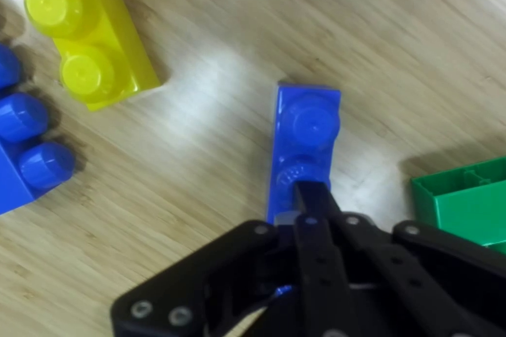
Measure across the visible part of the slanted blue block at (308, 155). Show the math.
True span ≈ 2.9 cm
Edges: (272, 152), (331, 158)
Apparent span = √((331 − 272)² + (158 − 152)²) = 59 px
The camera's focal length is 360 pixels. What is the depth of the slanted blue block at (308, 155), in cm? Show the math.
Depth = focal length × true span / apparent span = 360 × 2.9 / 59 = 17.7 cm
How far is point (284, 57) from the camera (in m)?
0.21
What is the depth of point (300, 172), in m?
0.17
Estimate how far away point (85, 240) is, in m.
0.25
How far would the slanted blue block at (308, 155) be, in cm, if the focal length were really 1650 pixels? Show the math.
Depth = focal length × true span / apparent span = 1650 × 2.9 / 59 = 81.1 cm
